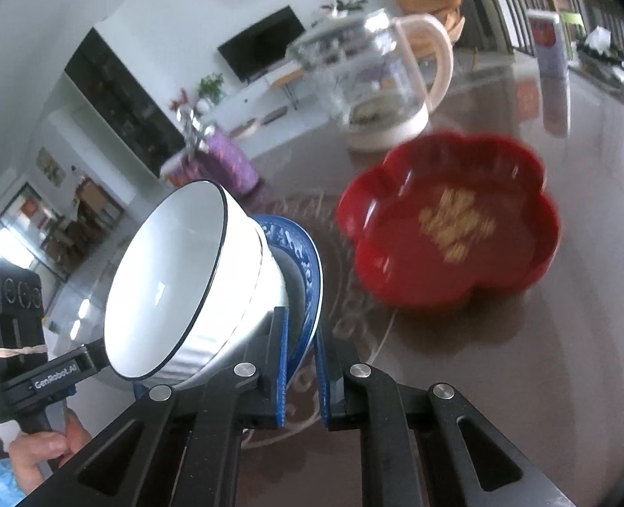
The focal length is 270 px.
- Depth reading at the surface at x=255, y=46? I need it in inches. Answer in a sentence.
- In this image, the depth of the surface at x=255, y=46 is roughly 83.3 inches.
- Depth reading at the surface at x=233, y=272? I need it in inches. Answer in a sentence.
- In this image, the depth of the surface at x=233, y=272 is roughly 3.9 inches.
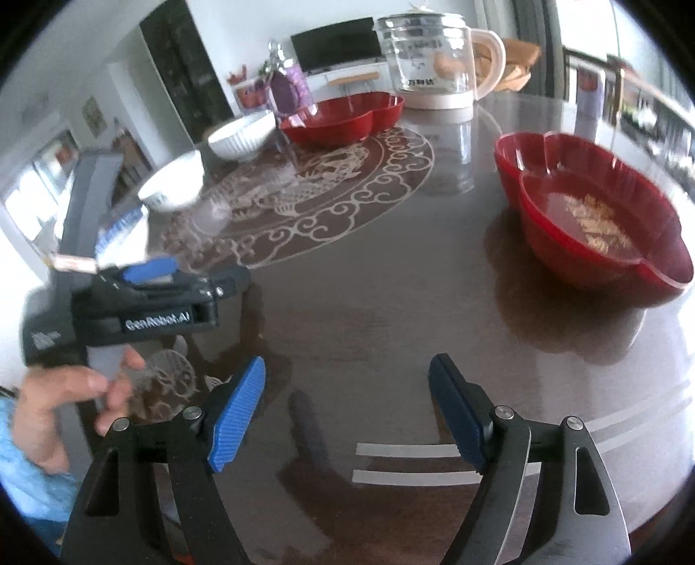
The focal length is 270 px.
- Depth reading at the surface at x=560, y=325? I need it in inches. Answer in a sentence.
- In this image, the depth of the surface at x=560, y=325 is roughly 4.4 inches.
- Depth reading at the surface at x=431, y=447? I need it in inches. Answer in a sentence.
- In this image, the depth of the surface at x=431, y=447 is roughly 3.9 inches.
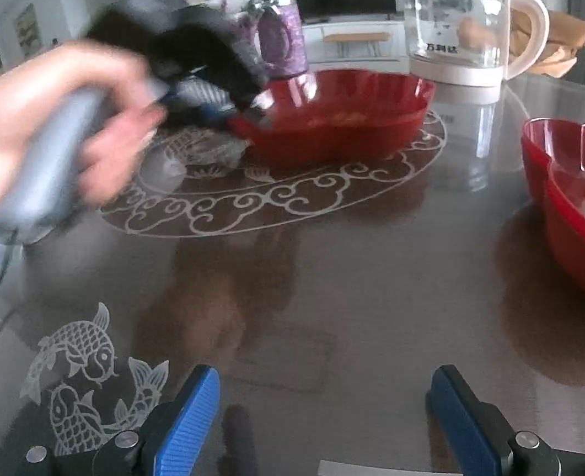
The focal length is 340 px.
- Depth reading at the surface at x=476, y=93? I need it in inches. Answer in a sentence.
- In this image, the depth of the surface at x=476, y=93 is roughly 14.4 inches.
- Depth reading at the surface at x=195, y=328? I need it in inches. Answer in a sentence.
- In this image, the depth of the surface at x=195, y=328 is roughly 6.1 inches.
